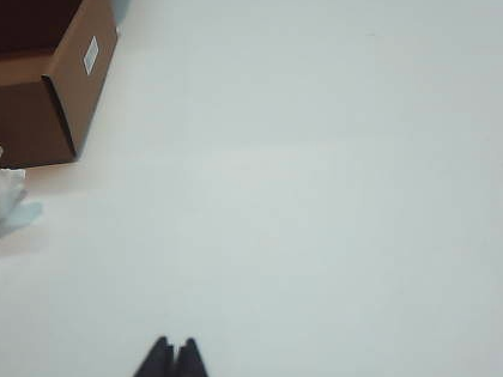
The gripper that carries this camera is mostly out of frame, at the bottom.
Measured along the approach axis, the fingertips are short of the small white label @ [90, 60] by 31.4 centimetres.
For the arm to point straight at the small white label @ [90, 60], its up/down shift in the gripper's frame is 7.3 centimetres down.
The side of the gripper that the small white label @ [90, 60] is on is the left.
